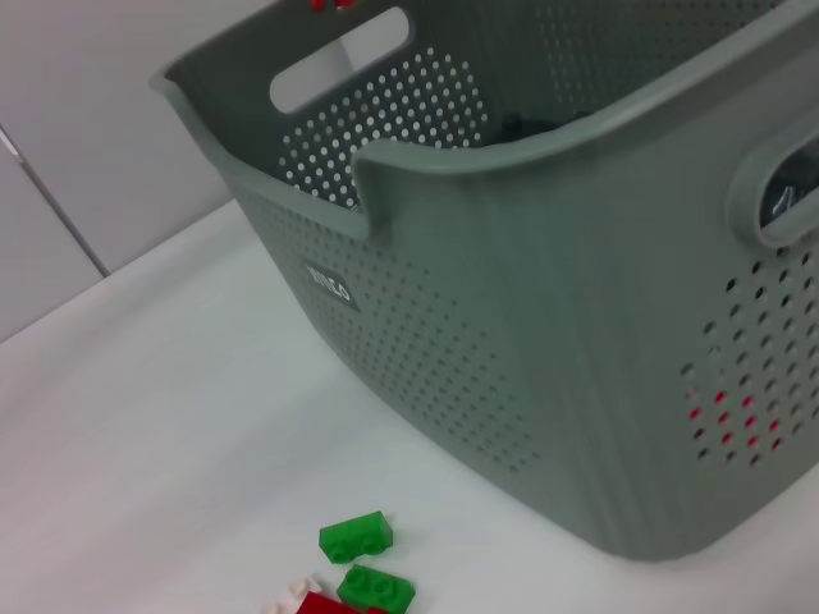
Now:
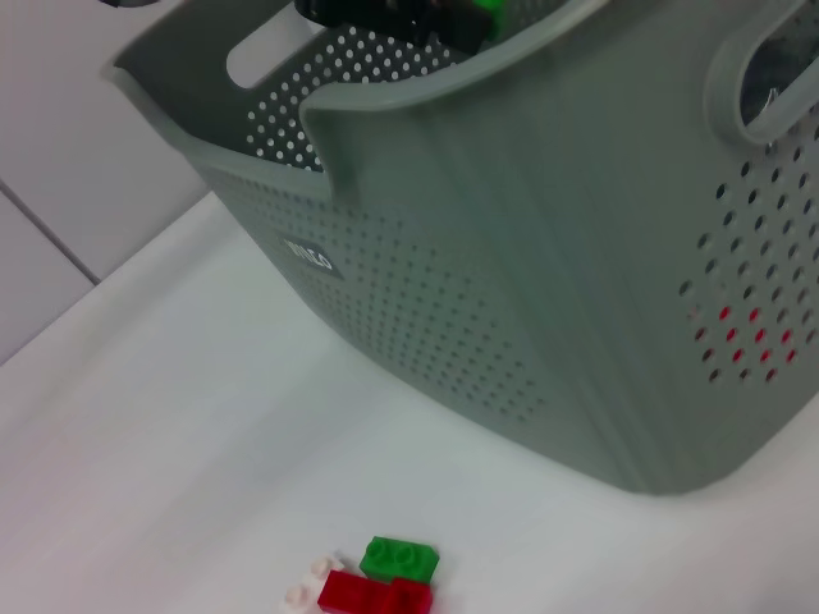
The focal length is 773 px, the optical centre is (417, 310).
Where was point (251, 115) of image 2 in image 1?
[286, 139]
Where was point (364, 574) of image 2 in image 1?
[340, 600]
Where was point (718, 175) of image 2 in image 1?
[730, 270]
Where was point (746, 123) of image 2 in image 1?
[763, 227]
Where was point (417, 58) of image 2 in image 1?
[451, 105]
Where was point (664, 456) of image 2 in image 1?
[646, 524]
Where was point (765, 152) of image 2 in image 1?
[777, 254]
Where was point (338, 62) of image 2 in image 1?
[375, 99]
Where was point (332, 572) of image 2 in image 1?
[309, 593]
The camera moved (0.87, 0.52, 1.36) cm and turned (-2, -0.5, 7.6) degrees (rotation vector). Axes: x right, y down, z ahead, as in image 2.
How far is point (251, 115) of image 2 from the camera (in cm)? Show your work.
Match in image 1: (286, 139)
Lens distortion: small
Without the rotation = (286, 139) rotated by (2, 0.5, -7.6) degrees = (269, 129)
Disparity in x = 269 − 251 = 18 px
Pixels from centre = 269 − 417 = -148 px
Depth = (focal length × move right − pixels from centre × move ahead) ÷ disparity = (773 × 0.87 − (-148) × 1.36) ÷ 18 = (672.51 − (-201.28)) ÷ 18 = 873.79 ÷ 18 = 48.5 cm
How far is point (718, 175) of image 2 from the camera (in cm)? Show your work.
Match in image 1: (730, 270)
Lens distortion: small
Without the rotation = (730, 270) rotated by (2, 0.5, -7.6) degrees = (729, 201)
Disparity in y = 201 − 175 = 26 px
Pixels from centre = 201 − 310 = -109 px
Depth = (focal length × move down − pixels from centre × move ahead) ÷ disparity = (773 × 0.52 − (-109) × 1.36) ÷ 26 = (401.96 − (-148.24)) ÷ 26 = 550.2 ÷ 26 = 21.2 cm
